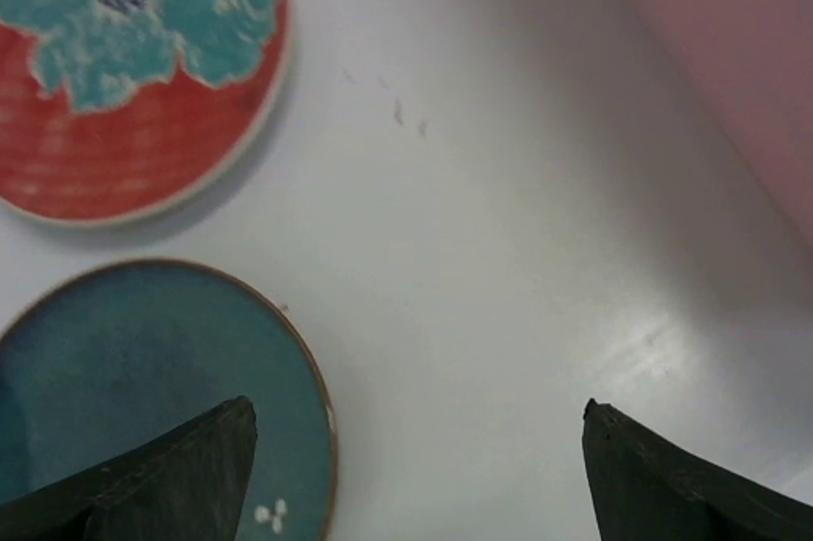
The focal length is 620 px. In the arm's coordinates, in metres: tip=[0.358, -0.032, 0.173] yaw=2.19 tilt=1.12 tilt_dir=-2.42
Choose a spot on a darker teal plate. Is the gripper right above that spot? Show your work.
Darker teal plate: at (128, 351)
Spot straight below the gripper: (497, 454)
Gap right in the image: about -0.194 m
Gap up in the image: about 0.057 m
Image right, in the arm's axes = (cos(yaw), sin(yaw)) = (cos(2.19), sin(2.19)) = (-0.580, 0.814)
Image up, in the arm's axes = (-sin(yaw), cos(yaw)) = (-0.814, -0.580)
Move = gap right * image right + gap up * image up = -0.194 * (-0.580, 0.814) + 0.057 * (-0.814, -0.580) = (0.066, -0.191) m
Target = tip + move = (0.358, -0.032) + (0.066, -0.191) = (0.424, -0.223) m
Length of the move = sqrt(0.066^2 + (-0.191)^2) = 0.202 m
Lined up (within 0.02 m)? 0.202 >= 0.02, so no
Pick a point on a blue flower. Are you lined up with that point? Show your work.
Blue flower: at (111, 22)
Spot straight below the gripper: (497, 454)
Gap right in the image: about -0.223 m
Gap up in the image: about 0.259 m
Image right, in the arm's axes = (cos(yaw), sin(yaw)) = (cos(2.19), sin(2.19)) = (-0.580, 0.814)
Image up, in the arm's axes = (-sin(yaw), cos(yaw)) = (-0.814, -0.580)
Move = gap right * image right + gap up * image up = -0.223 * (-0.580, 0.814) + 0.259 * (-0.814, -0.580) = (-0.081, -0.332) m
Target = tip + move = (0.358, -0.032) + (-0.081, -0.332) = (0.277, -0.364) m
Length of the move = sqrt((-0.081)^2 + (-0.332)^2) = 0.342 m
Lined up (within 0.02 m)? 0.342 >= 0.02, so no
